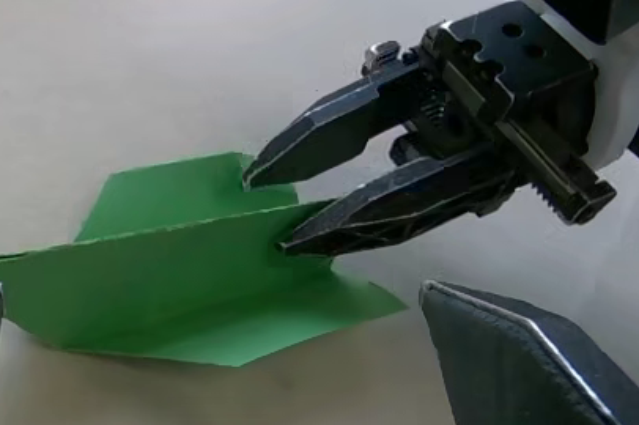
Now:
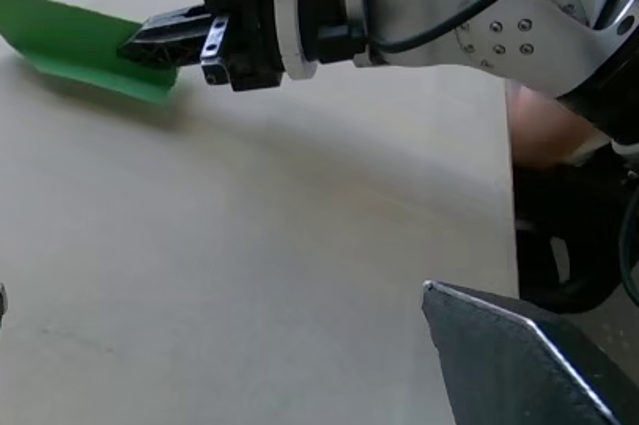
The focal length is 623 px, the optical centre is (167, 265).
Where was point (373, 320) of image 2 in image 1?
[560, 245]
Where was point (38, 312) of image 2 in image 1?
[254, 117]
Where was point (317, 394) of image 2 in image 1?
[488, 275]
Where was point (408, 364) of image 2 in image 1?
[585, 290]
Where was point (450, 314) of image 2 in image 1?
on the gripper
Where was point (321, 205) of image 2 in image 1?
hidden
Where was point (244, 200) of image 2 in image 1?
hidden
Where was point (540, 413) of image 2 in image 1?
on the gripper
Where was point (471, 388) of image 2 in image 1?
on the gripper
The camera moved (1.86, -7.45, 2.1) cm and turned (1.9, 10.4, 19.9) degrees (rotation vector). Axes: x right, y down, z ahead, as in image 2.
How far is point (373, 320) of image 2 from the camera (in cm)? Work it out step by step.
In image 1: (560, 245)
Lens distortion: too large to triangulate
Depth ≈ 28.0 cm
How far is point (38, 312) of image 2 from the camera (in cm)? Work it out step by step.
In image 1: (254, 117)
Lens distortion: small
Without the rotation = (254, 117) rotated by (-1.9, -10.4, -19.9) degrees = (91, 137)
Disparity in y = 137 − 312 = -175 px
Pixels from centre = 137 − 265 = -128 px
Depth = (focal length × move down − pixels from centre × move ahead) / disparity = (623 × (-7.45) − (-128) × 2.1) / (-175) = (-4641.35 − (-268.8)) / (-175) = -4372.55 / (-175) = 25.0 cm
